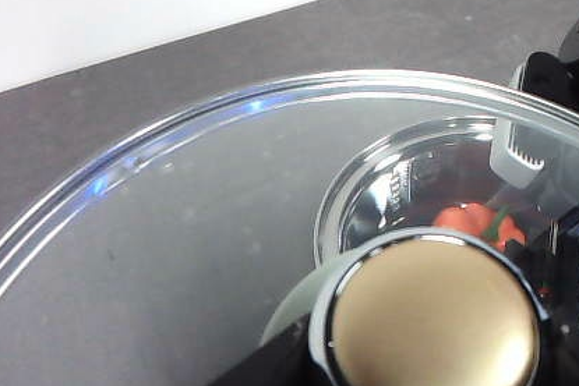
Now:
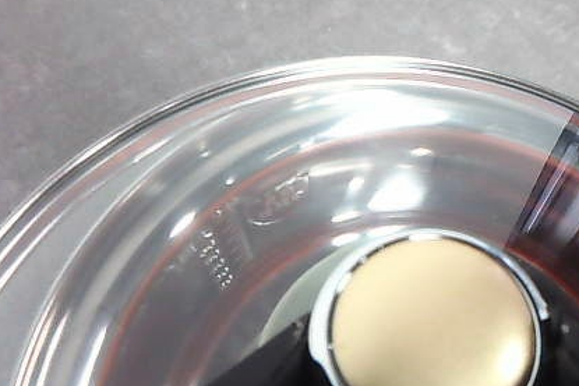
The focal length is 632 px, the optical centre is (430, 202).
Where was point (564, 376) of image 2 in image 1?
on the gripper
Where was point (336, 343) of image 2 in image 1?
moved
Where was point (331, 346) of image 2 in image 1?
moved
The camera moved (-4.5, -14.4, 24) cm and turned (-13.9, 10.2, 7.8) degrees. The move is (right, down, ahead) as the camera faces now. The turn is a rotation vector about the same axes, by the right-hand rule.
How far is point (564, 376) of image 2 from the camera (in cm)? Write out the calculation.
In image 1: it moves with the camera, so can't triangulate
Estimated depth ≈ 10.6 cm
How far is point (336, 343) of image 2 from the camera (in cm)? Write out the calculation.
In image 1: it moved, so can't triangulate
Estimated depth ≈ 10.6 cm
